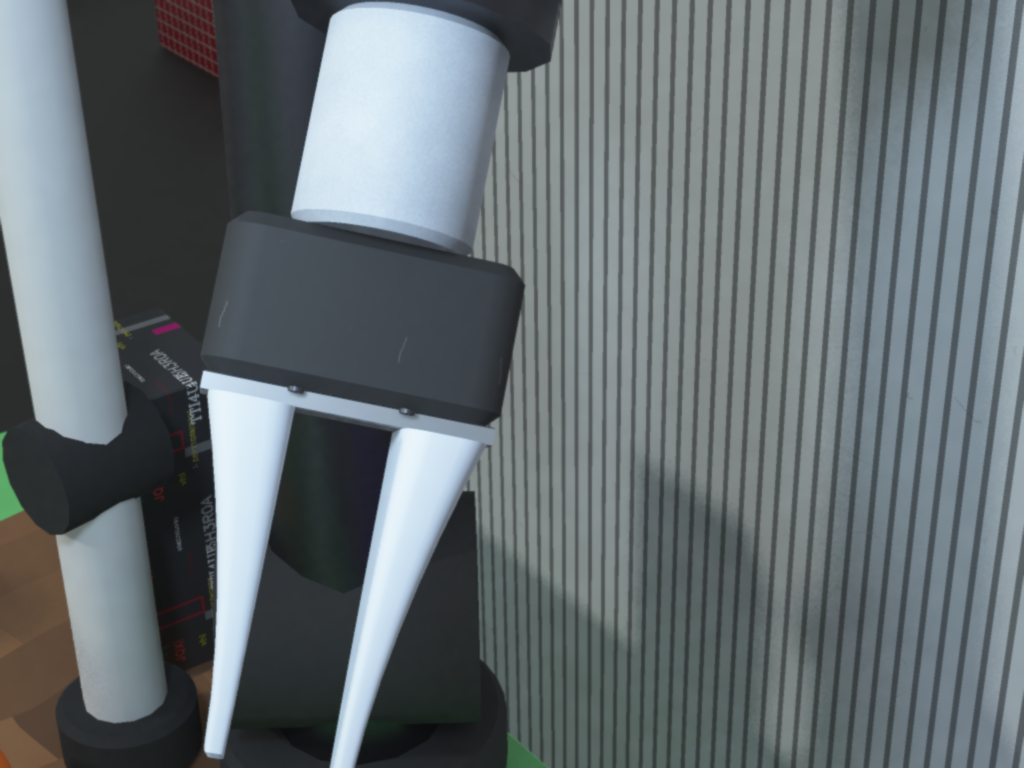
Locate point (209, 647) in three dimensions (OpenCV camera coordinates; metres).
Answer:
(-0.162, 0.141, 0.992)

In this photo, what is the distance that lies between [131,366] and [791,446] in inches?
14.08

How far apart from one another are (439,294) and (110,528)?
0.343m

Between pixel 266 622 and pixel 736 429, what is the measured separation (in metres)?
0.339

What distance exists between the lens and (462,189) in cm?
55.7

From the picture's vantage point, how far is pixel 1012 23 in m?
0.803

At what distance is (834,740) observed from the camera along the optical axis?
107.0 cm

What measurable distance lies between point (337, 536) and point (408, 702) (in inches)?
3.44

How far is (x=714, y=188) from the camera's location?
1.002 m

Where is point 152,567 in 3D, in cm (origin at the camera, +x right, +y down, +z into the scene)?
(-18.4, 9.4, 94.8)

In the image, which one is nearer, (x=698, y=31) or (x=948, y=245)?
(x=948, y=245)

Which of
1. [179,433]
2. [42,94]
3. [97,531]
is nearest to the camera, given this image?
[42,94]

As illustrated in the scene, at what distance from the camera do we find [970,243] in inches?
33.97

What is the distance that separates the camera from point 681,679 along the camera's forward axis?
118.2cm

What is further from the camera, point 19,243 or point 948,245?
point 948,245

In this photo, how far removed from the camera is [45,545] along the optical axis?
43.09 inches

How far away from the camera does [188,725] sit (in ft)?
2.990

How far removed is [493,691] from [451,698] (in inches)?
3.08

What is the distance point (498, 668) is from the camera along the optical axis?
1382 millimetres

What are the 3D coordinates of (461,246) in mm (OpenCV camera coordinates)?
(-15, -42, 562)

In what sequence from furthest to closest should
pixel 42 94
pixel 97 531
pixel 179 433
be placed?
pixel 179 433
pixel 97 531
pixel 42 94

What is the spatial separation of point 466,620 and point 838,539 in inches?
10.70

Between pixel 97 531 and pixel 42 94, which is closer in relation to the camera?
pixel 42 94
